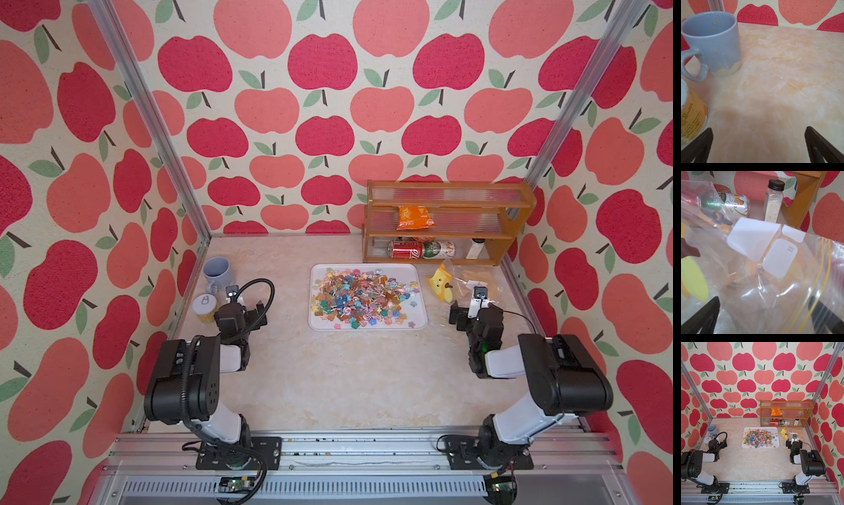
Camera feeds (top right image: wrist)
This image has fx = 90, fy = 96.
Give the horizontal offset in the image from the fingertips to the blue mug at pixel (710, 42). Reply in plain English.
Measured left/right from the fingertips, the blue mug at pixel (710, 42) sits 2.7 inches left.

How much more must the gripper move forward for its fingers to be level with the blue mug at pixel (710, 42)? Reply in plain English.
To be level with the blue mug at pixel (710, 42), the gripper must still advance 3.1 inches.

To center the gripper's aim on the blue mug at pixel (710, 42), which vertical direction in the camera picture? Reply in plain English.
The gripper, to aim squarely at the blue mug at pixel (710, 42), must move in the image up.

